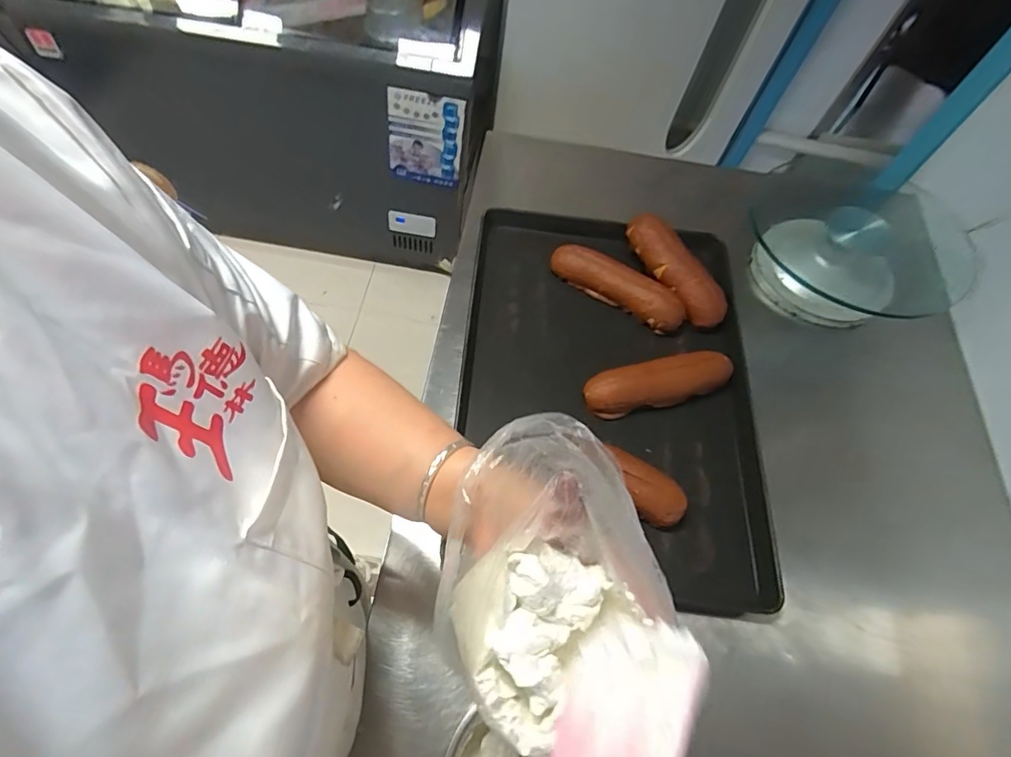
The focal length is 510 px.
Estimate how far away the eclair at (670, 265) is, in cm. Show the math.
Opposite edges: (633, 218), (720, 323)
Real size ≈ 20.5 cm
Apparent size = √((720 − 633)² + (323 − 218)²) = 136 px
Depth = focal length × real size ÷ apparent size = 510 × 20.5 ÷ 136 = 76.9 cm
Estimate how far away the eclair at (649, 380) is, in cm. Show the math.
Opposite edges: (583, 399), (733, 368)
Real size ≈ 20.7 cm
Apparent size = √((733 − 583)² + (399 − 368)²) = 153 px
Depth = focal length × real size ÷ apparent size = 510 × 20.7 ÷ 153 = 69.0 cm
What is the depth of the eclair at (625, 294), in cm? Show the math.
Opposite edges: (553, 250), (684, 321)
Real size ≈ 22.7 cm
Apparent size = √((684 − 553)² + (321 − 250)²) = 149 px
Depth = focal length × real size ÷ apparent size = 510 × 22.7 ÷ 149 = 77.7 cm
